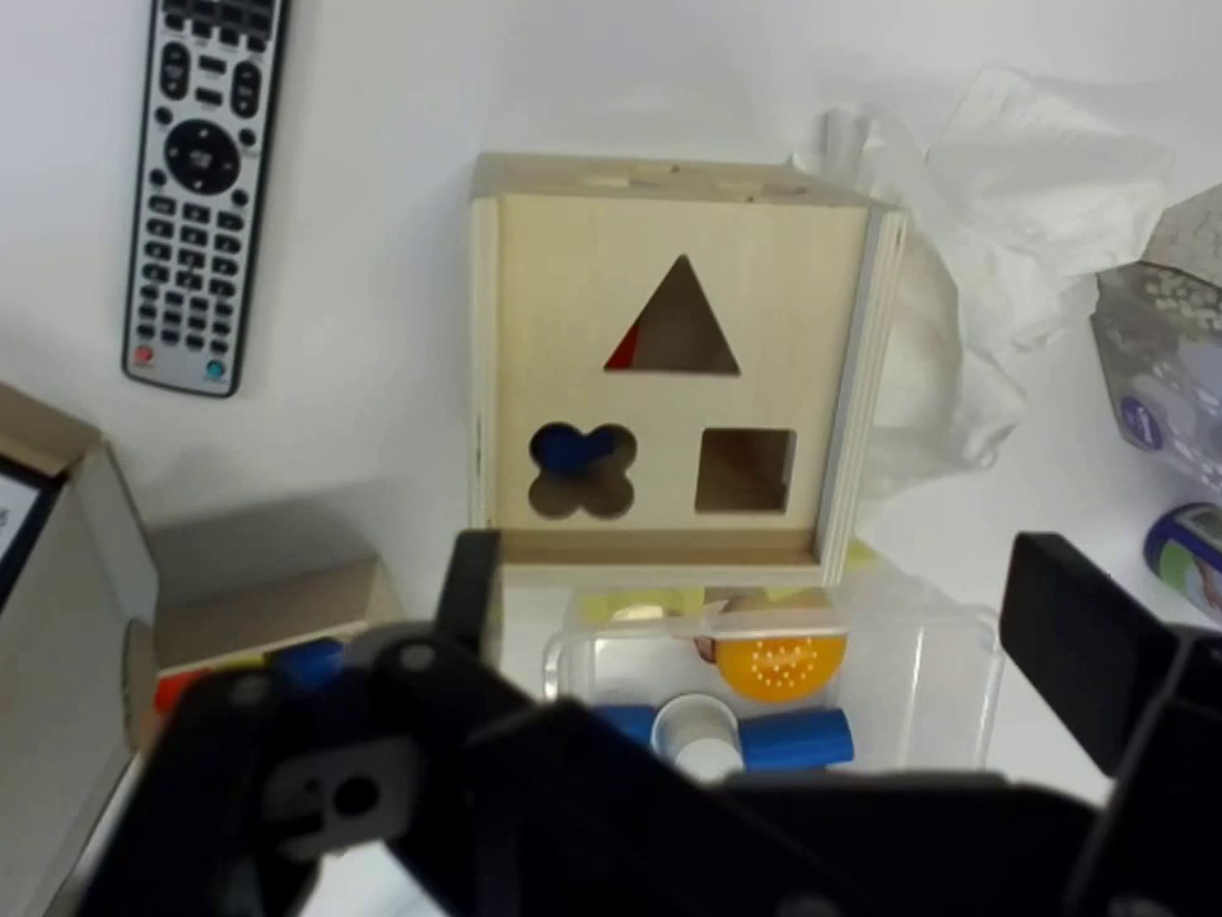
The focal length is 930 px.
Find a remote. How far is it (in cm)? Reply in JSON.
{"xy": [163, 348], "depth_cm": 41.2}
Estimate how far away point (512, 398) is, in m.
0.332
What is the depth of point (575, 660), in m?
0.517
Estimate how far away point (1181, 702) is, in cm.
10.0
